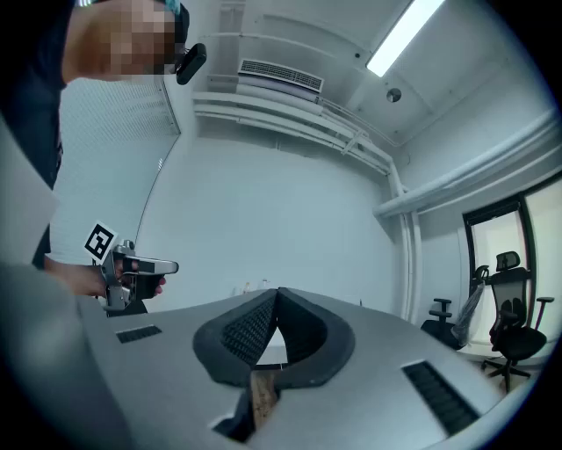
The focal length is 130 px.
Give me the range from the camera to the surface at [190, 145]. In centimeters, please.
140.0 cm.
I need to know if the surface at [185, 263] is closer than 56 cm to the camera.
No.
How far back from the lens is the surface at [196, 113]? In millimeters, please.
1212 mm.
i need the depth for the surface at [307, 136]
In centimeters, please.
156.3 cm.
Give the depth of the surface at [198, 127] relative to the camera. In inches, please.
55.6 in.
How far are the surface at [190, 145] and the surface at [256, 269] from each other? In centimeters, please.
175.0 cm.
